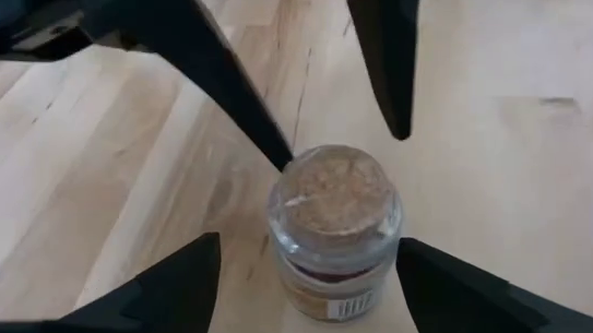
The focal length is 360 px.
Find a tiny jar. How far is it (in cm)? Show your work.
Pixel: (335, 209)
Opposite edges: (271, 233), (400, 233)
Span in the image = 400 - 271 = 129 px
True span ≈ 3.6 cm
Distance = focal length * true span / span in the image = 360 * 3.6 / 129 = 10.0 cm
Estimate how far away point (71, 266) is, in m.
0.158
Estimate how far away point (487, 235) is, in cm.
14.4
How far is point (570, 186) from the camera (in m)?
0.153
